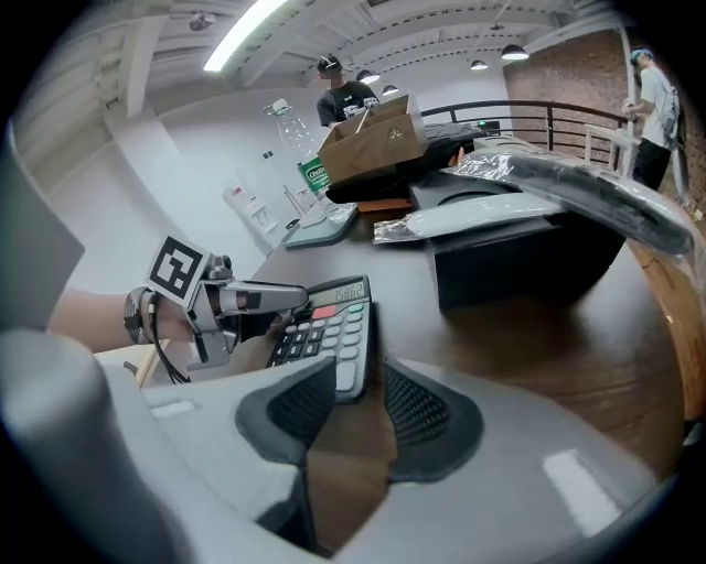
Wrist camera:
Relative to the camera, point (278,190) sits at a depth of 245 cm.
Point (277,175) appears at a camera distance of 239 cm.
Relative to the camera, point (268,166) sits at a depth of 223 cm.
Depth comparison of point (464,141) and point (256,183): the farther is point (256,183).
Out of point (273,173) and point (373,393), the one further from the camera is point (273,173).
